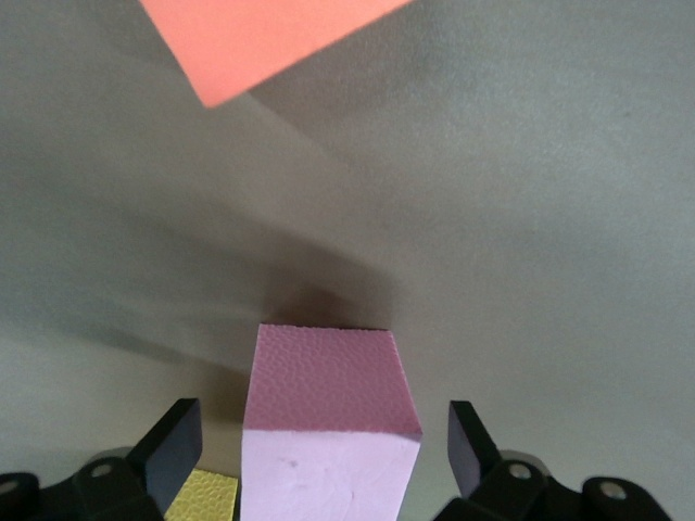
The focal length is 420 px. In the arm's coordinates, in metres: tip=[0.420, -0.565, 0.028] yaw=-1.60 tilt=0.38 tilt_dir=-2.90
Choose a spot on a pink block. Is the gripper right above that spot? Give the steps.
Pink block: at (326, 417)
Where the gripper would land: (324, 424)
Offset right in the picture ≈ 0.000 m
Offset up in the picture ≈ 0.020 m
Picture right, in the arm's axes = (cos(yaw), sin(yaw)) = (cos(-1.60), sin(-1.60)) = (-0.029, -1.000)
Picture up, in the arm's axes = (-sin(yaw), cos(yaw)) = (1.000, -0.029)
Move = offset right × picture right + offset up × picture up = 0.000 × (-0.029, -1.000) + 0.020 × (1.000, -0.029) = (0.020, -0.001) m
Target = tip + move = (0.420, -0.565) + (0.020, -0.001) = (0.440, -0.566) m
Length of the move = √(0.020² + (-0.001)²) = 0.02002 m
Lined up (within 0.02 m)? 0.02002 ≥ 0.02, so no
